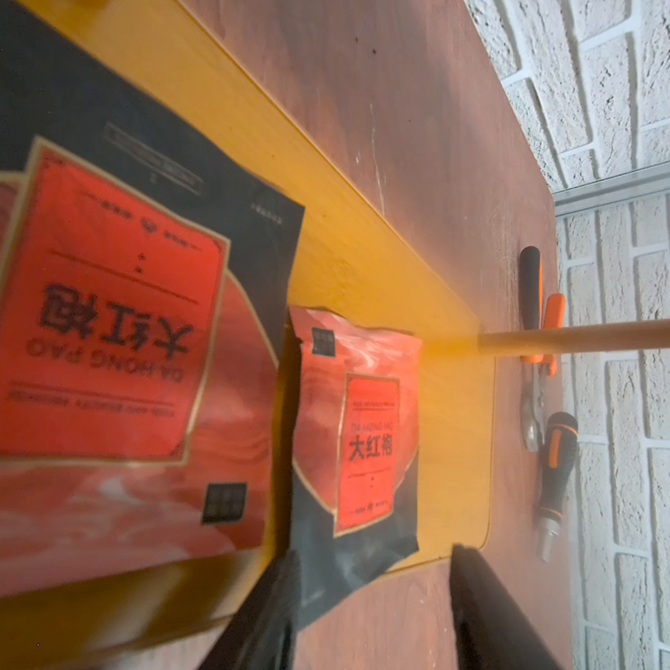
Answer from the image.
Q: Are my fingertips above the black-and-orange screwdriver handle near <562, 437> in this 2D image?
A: no
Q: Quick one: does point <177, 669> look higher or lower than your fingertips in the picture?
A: lower
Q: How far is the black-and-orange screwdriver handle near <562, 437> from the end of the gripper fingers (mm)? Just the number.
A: 377
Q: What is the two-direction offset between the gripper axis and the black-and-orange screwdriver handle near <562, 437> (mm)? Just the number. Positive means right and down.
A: [200, 180]
